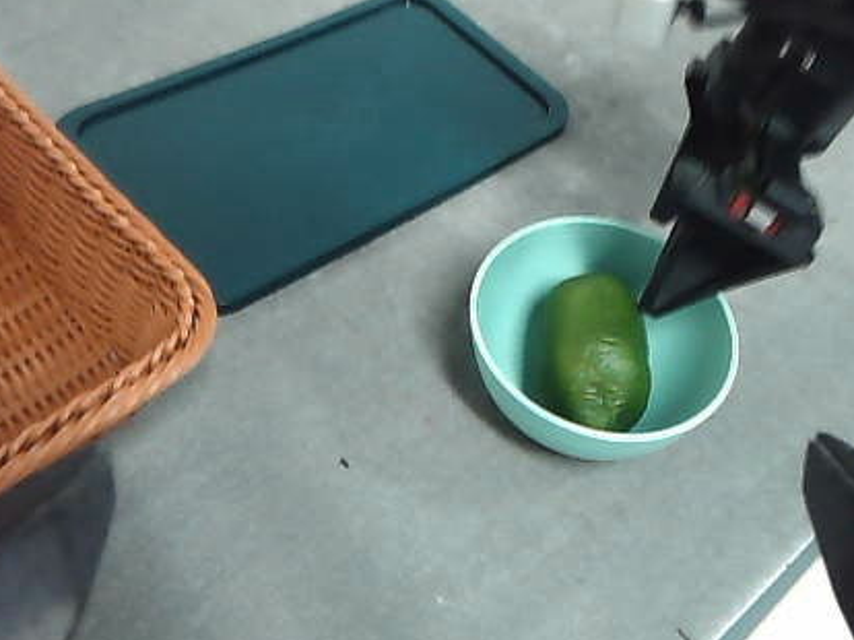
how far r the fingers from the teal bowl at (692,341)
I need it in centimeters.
33.9
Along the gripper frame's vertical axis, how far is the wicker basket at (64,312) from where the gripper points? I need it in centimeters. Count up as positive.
-11.3
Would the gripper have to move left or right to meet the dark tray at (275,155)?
left
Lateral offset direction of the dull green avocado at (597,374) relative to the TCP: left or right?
right
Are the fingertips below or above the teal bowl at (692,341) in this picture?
below
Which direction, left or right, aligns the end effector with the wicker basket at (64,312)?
left
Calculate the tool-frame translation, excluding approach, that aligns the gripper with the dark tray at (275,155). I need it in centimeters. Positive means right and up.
[-10.7, -6.9]
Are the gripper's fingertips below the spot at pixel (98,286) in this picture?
yes
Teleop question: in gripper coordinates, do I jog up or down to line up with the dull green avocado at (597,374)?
down
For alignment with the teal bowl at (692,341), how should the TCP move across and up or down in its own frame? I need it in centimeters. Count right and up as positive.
[10.7, -12.9]
